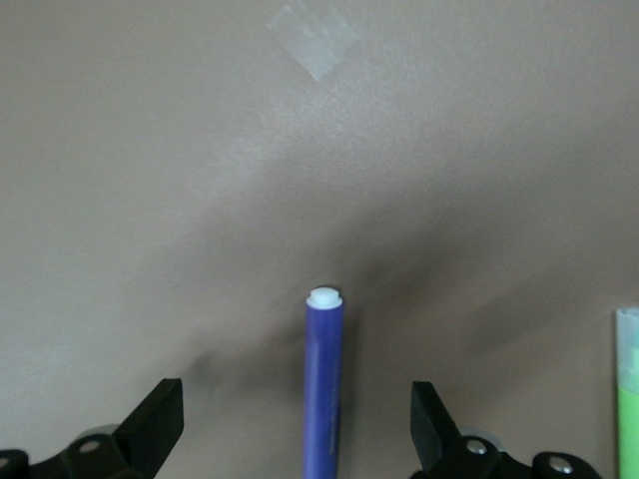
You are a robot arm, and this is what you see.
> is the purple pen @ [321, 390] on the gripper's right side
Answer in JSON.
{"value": true}
